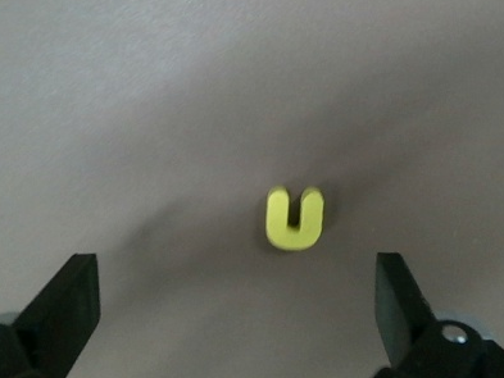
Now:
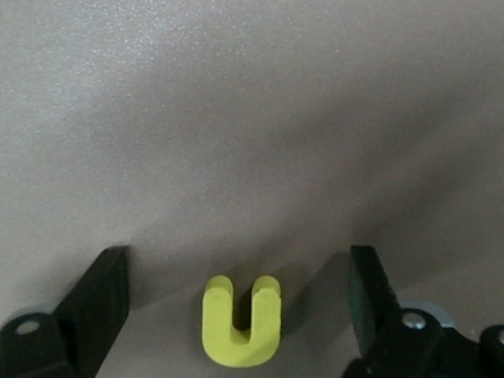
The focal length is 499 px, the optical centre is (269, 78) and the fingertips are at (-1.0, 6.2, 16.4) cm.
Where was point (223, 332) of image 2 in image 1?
[282, 223]
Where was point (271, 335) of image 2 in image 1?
[315, 227]
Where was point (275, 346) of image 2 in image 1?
[317, 235]
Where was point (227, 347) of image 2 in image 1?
[284, 234]
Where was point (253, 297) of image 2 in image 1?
[302, 201]
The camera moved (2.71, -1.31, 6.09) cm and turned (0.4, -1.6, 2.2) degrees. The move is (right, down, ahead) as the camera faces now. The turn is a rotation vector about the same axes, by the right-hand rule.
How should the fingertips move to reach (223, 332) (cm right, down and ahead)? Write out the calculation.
Same point in image 1: (282, 223)
Lens distortion: small
With the camera's turn undone = (282, 223) rotated by (-0.4, 1.6, -2.2) degrees = (302, 226)
Disparity in y = 226 − 332 = -106 px
Pixels from centre = 226 − 78 = 148 px
Depth = (focal length × move down − pixels from centre × move ahead) / disparity = (499 × (-1.31) − 148 × 6.09) / (-106) = (-653.69 − 901.32) / (-106) = -1555.01 / (-106) = 14.7 cm
Right of the camera = (x − centre x) × depth / focal length = (223 − 269) × 14.7 / 499 = -1.4 cm
Down from the camera = (y − centre y) × depth / focal length = (332 − 78) × 14.7 / 499 = 7.5 cm
From the fingertips = (right, down, depth) − fingertips = (-1.4, 7.5, 14.7) − (-1.0, 6.2, 16.4) = (-0.4, 1.3, -1.7) cm
Between the fingers? maybe
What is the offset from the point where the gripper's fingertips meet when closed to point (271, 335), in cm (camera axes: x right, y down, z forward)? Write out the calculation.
Same point in image 1: (315, 227)
Lens distortion: small
With the camera's turn undone = (315, 227) rotated by (-0.4, 1.6, -2.2) degrees = (335, 229)
Disparity in y = 229 − 335 = -106 px
Pixels from centre = 229 − 78 = 151 px
Depth = (focal length × move down − pixels from centre × move ahead) / disparity = (499 × (-1.31) − 151 × 6.09) / (-106) = (-653.69 − 919.59) / (-106) = -1573.28 / (-106) = 14.8 cm
Right of the camera = (x − centre x) × depth / focal length = (271 − 269) × 14.8 / 499 = 0.1 cm
Down from the camera = (y − centre y) × depth / focal length = (335 − 78) × 14.8 / 499 = 7.6 cm
From the fingertips = (right, down, depth) − fingertips = (0.1, 7.6, 14.8) − (-1.0, 6.2, 16.4) = (1.1, 1.4, -1.6) cm
Between the fingers? maybe
